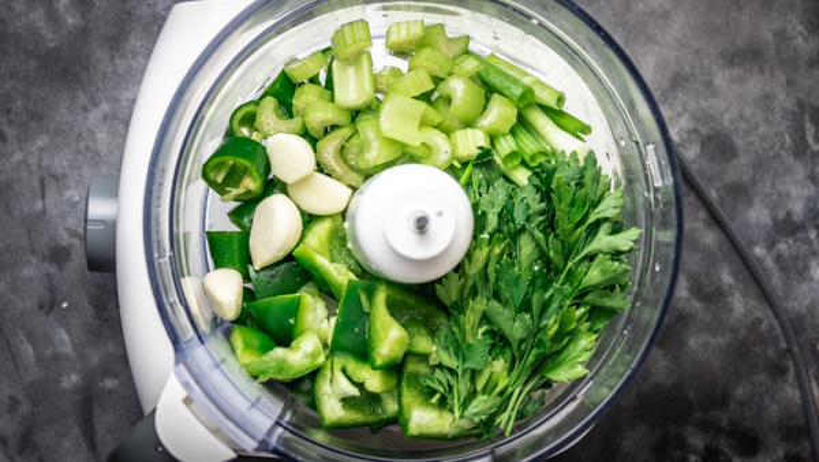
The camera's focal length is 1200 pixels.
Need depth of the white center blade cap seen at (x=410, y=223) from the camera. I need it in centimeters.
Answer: 39.2 centimeters
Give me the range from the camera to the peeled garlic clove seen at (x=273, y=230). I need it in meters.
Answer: 0.414 meters
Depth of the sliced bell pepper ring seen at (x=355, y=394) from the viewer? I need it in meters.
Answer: 0.407 meters
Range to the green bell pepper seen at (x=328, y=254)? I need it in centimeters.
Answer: 42.3 centimeters
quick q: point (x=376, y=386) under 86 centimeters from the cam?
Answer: yes
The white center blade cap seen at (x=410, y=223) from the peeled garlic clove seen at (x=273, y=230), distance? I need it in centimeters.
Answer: 5.2 centimeters
